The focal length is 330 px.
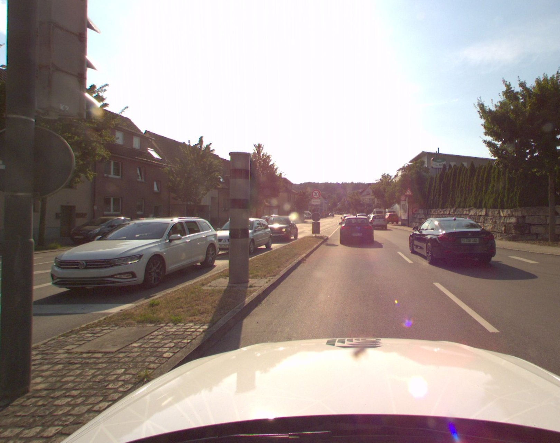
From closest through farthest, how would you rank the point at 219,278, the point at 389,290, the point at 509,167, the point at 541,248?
the point at 389,290 < the point at 219,278 < the point at 541,248 < the point at 509,167

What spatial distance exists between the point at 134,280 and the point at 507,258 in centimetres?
1024

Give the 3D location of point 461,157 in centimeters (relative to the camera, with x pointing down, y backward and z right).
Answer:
(-1047, -5047, 3000)

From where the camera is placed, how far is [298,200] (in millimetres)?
73047

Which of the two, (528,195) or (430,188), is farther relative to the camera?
(430,188)

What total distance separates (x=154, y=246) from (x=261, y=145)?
137 ft

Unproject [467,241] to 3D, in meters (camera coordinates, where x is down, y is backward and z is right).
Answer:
(0.54, -8.07, 4.97)

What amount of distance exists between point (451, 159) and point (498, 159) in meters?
42.6

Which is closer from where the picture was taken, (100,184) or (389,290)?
(389,290)

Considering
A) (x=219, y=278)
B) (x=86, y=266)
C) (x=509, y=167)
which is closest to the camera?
(x=86, y=266)

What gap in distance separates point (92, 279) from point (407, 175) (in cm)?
3341

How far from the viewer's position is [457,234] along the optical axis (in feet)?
26.7

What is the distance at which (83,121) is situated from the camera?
3540mm

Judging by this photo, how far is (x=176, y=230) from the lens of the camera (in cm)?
952

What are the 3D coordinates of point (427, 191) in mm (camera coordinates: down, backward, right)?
(-2842, -30628, 14470)

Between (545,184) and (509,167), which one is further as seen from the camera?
(545,184)

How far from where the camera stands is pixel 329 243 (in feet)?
60.1

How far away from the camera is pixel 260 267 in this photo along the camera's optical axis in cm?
906

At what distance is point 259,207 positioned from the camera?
4859 centimetres

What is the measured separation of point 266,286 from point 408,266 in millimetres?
4460

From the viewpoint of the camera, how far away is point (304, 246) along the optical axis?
48.2 feet

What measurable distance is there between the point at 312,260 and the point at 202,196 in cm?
2402

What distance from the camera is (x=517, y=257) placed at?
966cm
